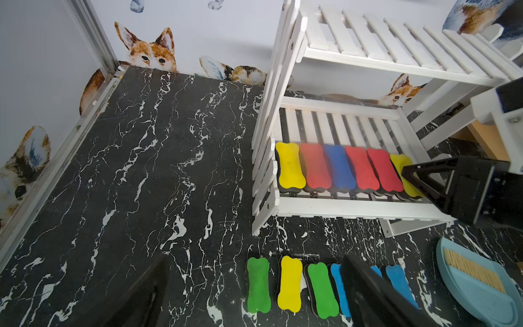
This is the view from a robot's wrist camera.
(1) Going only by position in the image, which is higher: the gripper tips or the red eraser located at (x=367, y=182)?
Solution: In the image, the red eraser located at (x=367, y=182) appears higher than the gripper tips.
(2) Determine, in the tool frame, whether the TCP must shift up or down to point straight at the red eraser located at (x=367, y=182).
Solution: In the gripper frame, pointing straight at the red eraser located at (x=367, y=182) requires the gripper to move down.
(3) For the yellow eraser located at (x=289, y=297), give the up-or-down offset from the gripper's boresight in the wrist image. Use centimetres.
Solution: In the gripper's frame, the yellow eraser located at (x=289, y=297)'s up/down displacement from the approach line is 22.9cm down.
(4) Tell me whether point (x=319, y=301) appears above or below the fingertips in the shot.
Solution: Point (x=319, y=301) appears below the fingertips in the shot.
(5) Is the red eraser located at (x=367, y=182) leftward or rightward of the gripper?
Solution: The red eraser located at (x=367, y=182) lies to the gripper's right.
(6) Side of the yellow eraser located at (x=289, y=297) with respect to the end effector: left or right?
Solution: Compared with the jaws, the yellow eraser located at (x=289, y=297) is off to the right.
